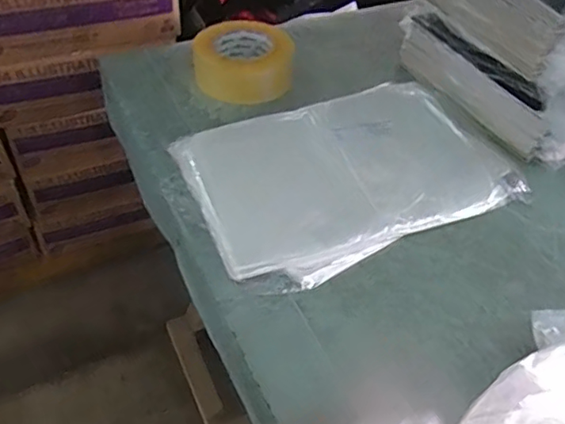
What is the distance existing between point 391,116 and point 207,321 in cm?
36.9

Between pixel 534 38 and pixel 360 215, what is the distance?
261 millimetres

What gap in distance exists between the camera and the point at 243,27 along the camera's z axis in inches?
32.51

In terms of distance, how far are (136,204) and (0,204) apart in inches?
12.98

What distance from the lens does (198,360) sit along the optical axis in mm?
1177

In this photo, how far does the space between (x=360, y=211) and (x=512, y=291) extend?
0.171m

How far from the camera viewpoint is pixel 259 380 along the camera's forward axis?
456 millimetres

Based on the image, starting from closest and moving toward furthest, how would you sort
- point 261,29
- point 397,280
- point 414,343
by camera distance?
point 414,343, point 397,280, point 261,29

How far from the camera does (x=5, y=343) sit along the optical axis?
156.9 centimetres

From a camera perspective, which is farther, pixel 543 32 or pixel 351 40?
pixel 351 40

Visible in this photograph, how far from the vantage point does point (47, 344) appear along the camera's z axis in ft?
5.121

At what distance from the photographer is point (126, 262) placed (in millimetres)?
1614

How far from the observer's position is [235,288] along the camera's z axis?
518 millimetres

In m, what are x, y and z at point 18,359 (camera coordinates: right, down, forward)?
(-0.765, 0.430, 1.568)

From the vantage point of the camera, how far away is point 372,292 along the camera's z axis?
0.530 m

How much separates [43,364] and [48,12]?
966 mm

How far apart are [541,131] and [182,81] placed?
473mm

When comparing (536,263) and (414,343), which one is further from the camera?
(536,263)

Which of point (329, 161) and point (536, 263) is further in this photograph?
point (329, 161)

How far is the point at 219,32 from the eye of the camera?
0.803 metres

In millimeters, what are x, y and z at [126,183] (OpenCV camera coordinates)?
(-407, -71, 1444)

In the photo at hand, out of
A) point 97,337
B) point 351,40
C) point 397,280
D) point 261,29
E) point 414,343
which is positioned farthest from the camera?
point 97,337

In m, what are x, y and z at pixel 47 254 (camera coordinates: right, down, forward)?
(-0.654, 0.123, 1.528)
